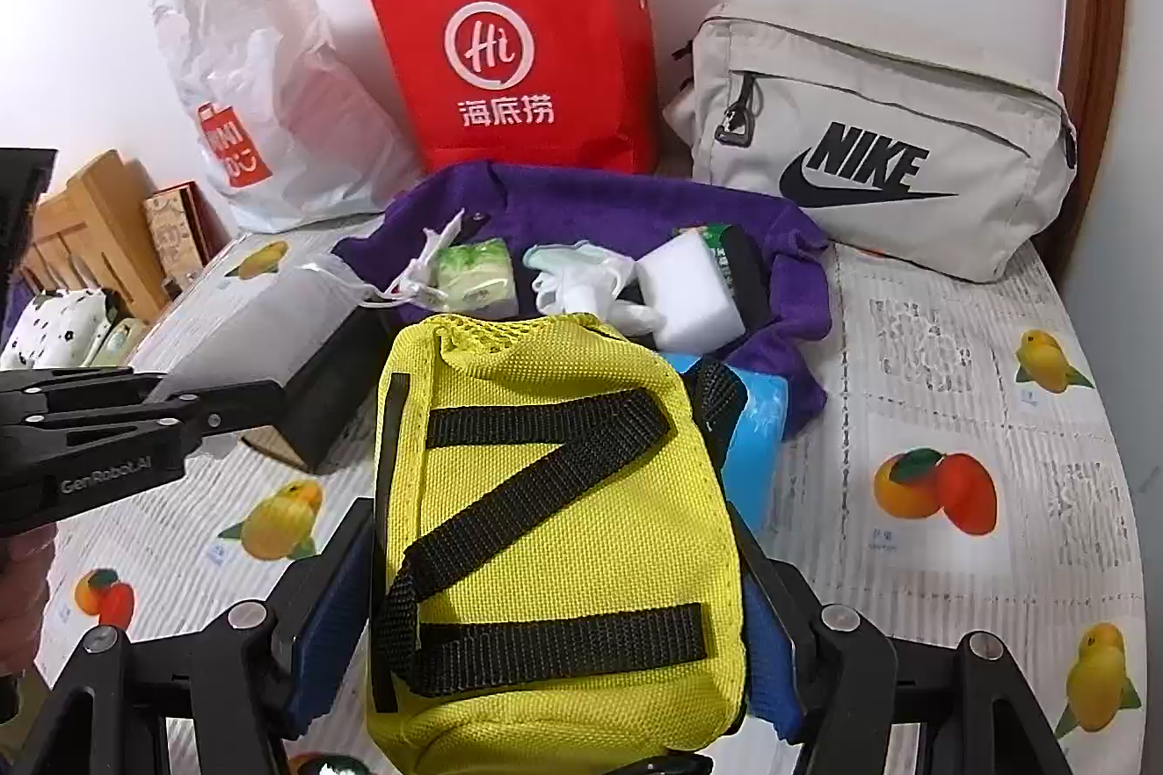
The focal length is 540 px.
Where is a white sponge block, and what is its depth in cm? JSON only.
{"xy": [681, 284], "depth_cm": 32.0}
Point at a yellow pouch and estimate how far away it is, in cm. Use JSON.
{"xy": [559, 601], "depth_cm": 8.8}
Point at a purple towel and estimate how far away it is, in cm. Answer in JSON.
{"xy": [525, 205], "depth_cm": 48.6}
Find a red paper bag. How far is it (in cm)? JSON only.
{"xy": [515, 22], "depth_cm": 38.0}
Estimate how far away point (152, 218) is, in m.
0.808
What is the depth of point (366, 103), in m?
0.489
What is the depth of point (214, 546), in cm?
29.0
